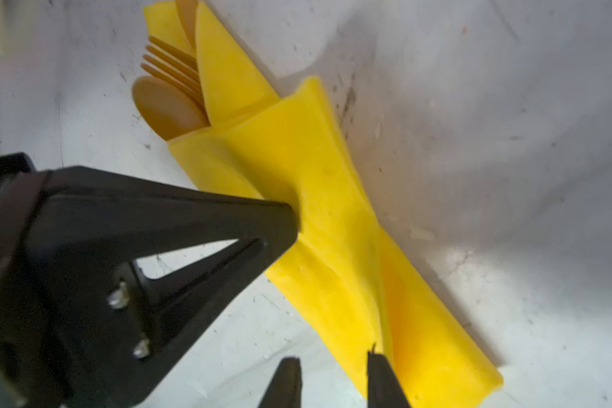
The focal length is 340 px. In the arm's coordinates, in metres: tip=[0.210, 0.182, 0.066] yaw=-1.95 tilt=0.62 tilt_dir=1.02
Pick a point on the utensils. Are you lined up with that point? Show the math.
Utensils: at (172, 88)
Going straight down, the gripper lands at: (372, 310)
Error right in the picture: about -0.106 m
Error up in the picture: about 0.062 m
Picture right, in the arm's axes = (cos(yaw), sin(yaw)) = (cos(-1.95), sin(-1.95)) = (-0.370, -0.929)
Picture up, in the arm's axes = (-sin(yaw), cos(yaw)) = (0.929, -0.370)
Move = error right * picture right + error up * picture up = -0.106 * (-0.370, -0.929) + 0.062 * (0.929, -0.370) = (0.097, 0.076) m
New position = tip + move = (0.210, 0.182) + (0.097, 0.076) = (0.307, 0.258) m
Distance to move = sqrt(0.097^2 + 0.076^2) = 0.123 m
Lined up (within 0.02 m)? 0.123 >= 0.02, so no
